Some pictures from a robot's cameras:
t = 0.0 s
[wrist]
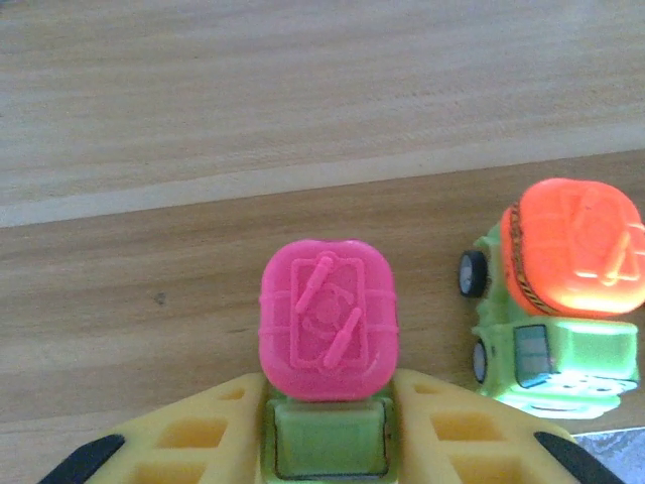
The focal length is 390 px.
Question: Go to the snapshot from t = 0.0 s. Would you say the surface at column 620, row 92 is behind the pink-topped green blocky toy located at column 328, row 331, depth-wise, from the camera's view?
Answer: yep

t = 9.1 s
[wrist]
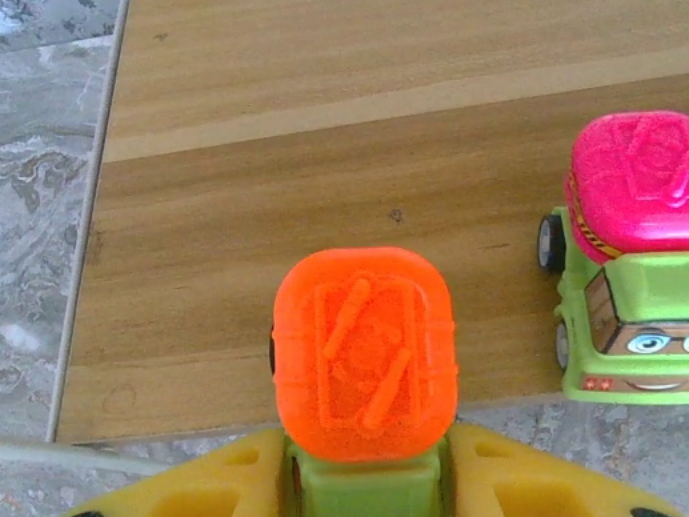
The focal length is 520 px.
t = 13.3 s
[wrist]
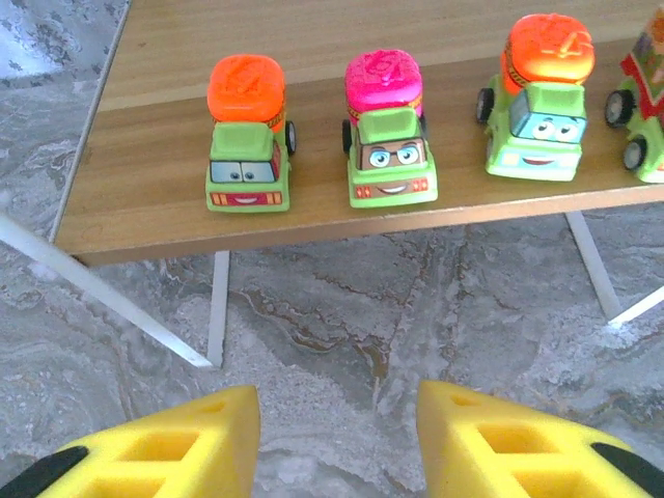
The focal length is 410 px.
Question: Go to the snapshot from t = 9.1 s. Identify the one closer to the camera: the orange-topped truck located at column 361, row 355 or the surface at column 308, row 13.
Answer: the orange-topped truck located at column 361, row 355

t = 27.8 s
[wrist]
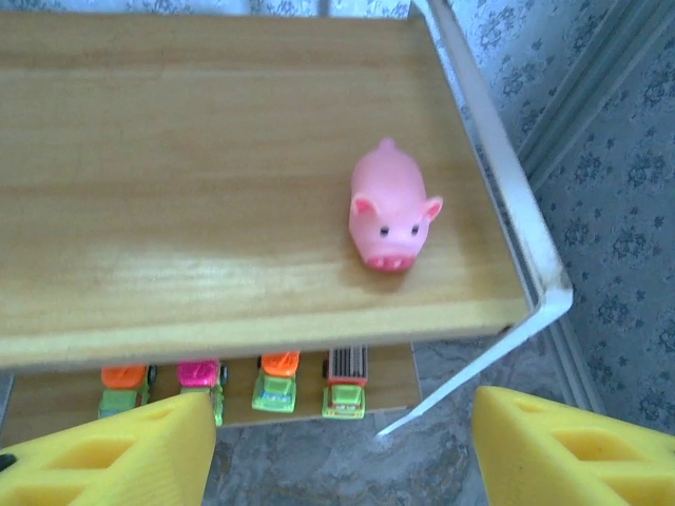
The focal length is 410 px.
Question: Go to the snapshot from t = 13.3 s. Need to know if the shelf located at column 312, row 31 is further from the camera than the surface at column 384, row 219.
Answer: yep

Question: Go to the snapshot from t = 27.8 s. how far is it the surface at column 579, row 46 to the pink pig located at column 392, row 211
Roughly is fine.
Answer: about 19 inches

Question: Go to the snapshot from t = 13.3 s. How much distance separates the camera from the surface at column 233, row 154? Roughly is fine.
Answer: about 5 inches

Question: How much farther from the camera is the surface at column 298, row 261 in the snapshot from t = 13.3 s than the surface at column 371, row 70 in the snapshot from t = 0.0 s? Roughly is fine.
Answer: 7 inches

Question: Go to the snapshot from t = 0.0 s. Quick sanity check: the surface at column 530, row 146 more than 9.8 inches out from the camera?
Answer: nope

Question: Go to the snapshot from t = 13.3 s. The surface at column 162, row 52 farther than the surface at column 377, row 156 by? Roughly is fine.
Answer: about 3 inches

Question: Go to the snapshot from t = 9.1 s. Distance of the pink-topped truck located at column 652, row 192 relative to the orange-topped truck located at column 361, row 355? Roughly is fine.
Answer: about 2 inches

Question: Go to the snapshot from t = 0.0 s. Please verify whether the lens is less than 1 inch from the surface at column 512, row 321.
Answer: nope

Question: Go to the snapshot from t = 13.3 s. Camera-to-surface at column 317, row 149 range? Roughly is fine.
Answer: about 6 inches

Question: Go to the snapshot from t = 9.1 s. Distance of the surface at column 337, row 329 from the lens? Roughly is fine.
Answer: about 3 inches

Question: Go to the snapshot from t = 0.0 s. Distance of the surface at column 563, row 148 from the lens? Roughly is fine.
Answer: about 5 inches

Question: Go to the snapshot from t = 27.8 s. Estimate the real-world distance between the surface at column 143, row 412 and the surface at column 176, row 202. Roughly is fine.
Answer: about 4 inches

